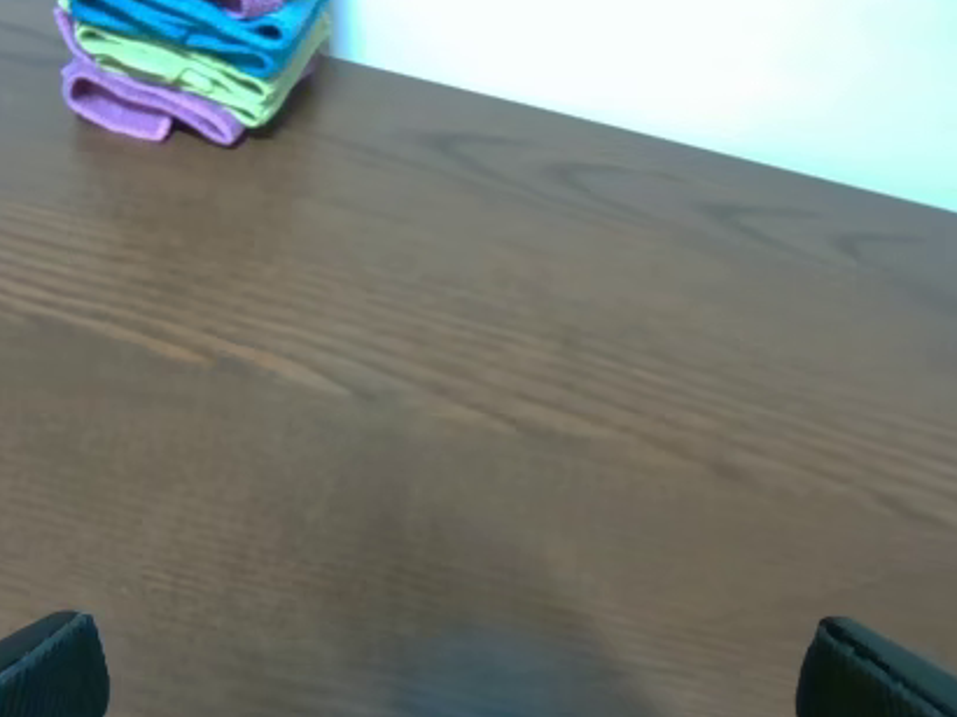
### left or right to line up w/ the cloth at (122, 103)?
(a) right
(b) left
b

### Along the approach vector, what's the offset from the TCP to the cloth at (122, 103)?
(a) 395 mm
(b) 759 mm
a

